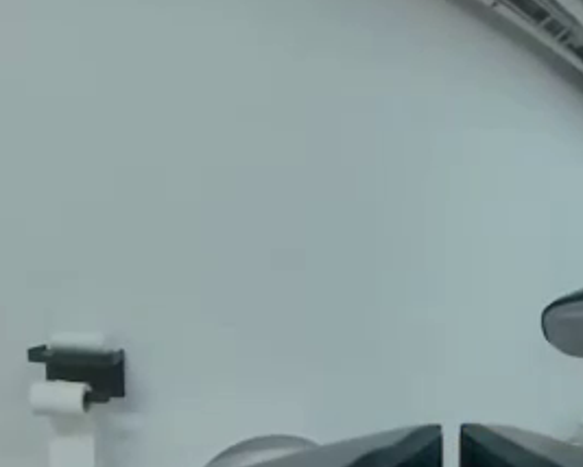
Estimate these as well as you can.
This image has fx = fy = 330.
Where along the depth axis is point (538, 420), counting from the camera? 82.5 centimetres
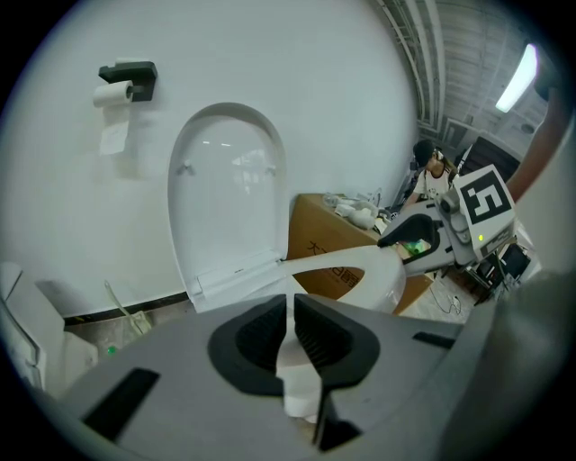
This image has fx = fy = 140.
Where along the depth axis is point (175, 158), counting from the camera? 22.3 centimetres
